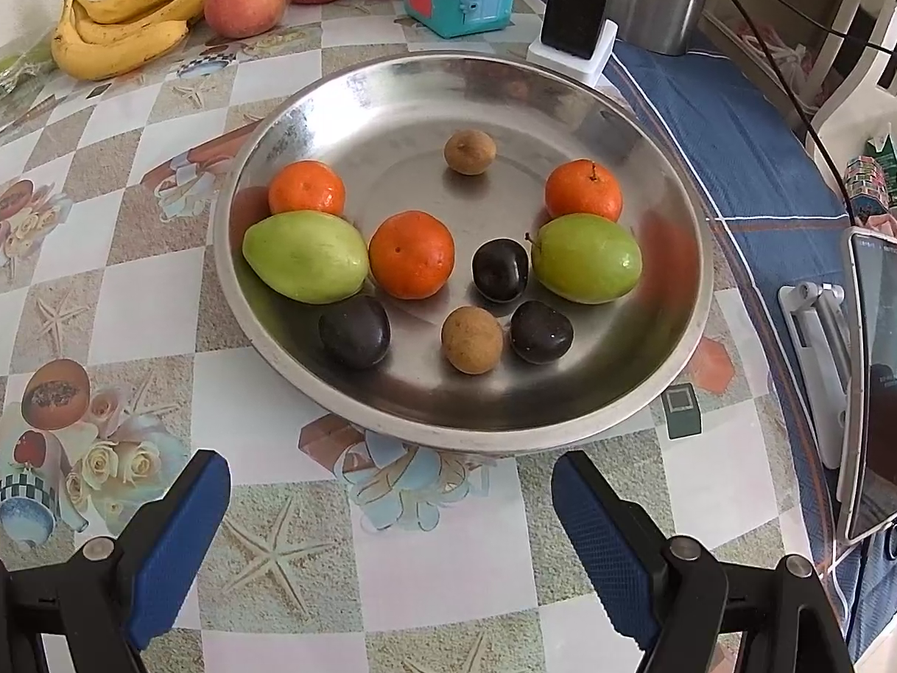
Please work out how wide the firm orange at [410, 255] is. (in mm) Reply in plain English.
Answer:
The physical width of the firm orange at [410, 255] comes out to 35 mm.
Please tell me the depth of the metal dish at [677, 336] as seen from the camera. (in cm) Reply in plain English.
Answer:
The range from the camera to the metal dish at [677, 336] is 15.4 cm.
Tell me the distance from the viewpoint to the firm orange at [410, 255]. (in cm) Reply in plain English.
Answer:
In this image, the depth of the firm orange at [410, 255] is roughly 17.6 cm.
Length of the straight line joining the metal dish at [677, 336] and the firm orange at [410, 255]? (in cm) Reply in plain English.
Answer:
The firm orange at [410, 255] lies at a distance from the metal dish at [677, 336] of about 11.4 cm.
